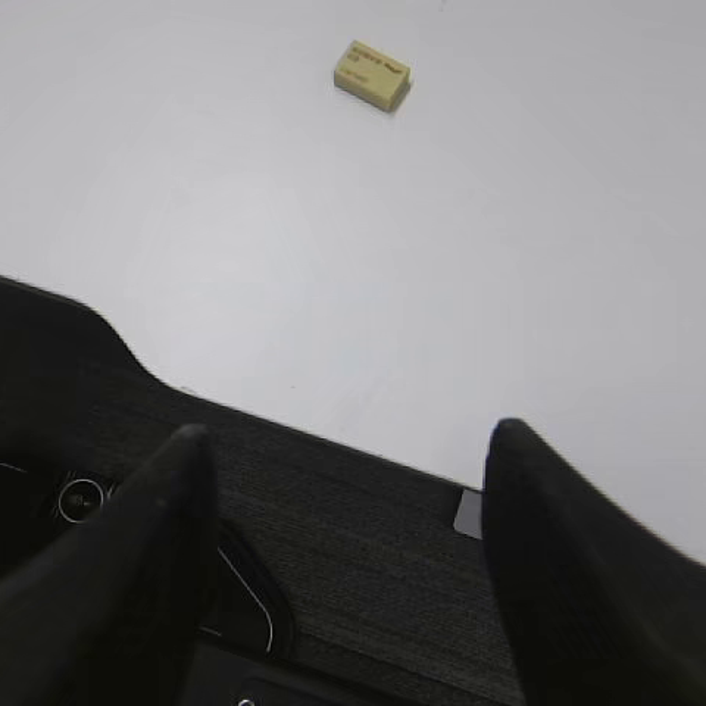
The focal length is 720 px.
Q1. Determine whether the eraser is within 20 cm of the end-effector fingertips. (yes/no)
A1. No.

